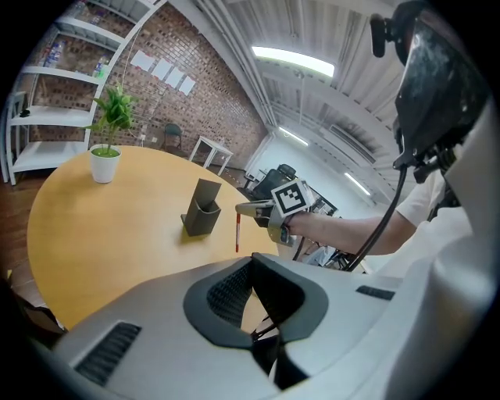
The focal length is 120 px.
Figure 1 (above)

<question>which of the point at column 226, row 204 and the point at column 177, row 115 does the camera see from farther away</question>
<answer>point at column 177, row 115</answer>
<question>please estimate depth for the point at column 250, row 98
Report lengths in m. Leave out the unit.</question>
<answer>2.77</answer>
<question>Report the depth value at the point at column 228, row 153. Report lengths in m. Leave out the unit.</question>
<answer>2.86</answer>
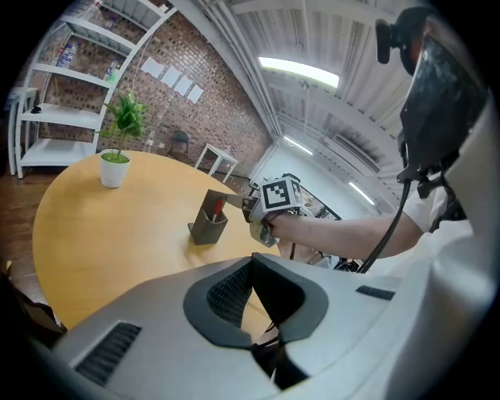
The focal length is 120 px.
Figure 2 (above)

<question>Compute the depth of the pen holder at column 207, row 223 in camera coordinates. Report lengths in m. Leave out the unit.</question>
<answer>0.32</answer>
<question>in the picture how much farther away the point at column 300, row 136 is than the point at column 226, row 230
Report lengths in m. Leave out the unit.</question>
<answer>3.18</answer>
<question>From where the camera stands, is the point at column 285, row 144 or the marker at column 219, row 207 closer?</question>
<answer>marker at column 219, row 207</answer>
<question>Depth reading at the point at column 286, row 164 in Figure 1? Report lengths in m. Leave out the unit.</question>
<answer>1.97</answer>
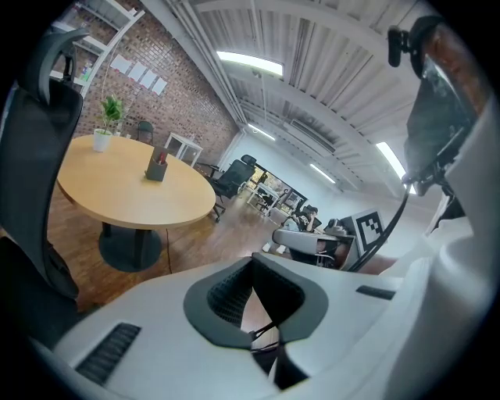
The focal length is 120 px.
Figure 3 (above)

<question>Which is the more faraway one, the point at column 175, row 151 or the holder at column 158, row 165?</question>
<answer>point at column 175, row 151</answer>
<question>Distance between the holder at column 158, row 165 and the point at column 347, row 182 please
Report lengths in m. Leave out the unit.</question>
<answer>5.67</answer>
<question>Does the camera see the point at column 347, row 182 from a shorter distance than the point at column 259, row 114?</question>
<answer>no</answer>
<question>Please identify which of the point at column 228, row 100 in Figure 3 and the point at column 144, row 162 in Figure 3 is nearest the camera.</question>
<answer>point at column 144, row 162 in Figure 3</answer>
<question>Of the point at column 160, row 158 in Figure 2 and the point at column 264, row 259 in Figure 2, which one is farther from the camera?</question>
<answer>point at column 160, row 158 in Figure 2</answer>
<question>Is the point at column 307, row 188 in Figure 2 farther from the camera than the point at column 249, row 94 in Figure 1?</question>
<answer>yes</answer>
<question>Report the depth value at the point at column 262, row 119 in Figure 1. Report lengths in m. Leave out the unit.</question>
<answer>3.95</answer>
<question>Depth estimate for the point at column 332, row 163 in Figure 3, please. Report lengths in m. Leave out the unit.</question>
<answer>3.42</answer>
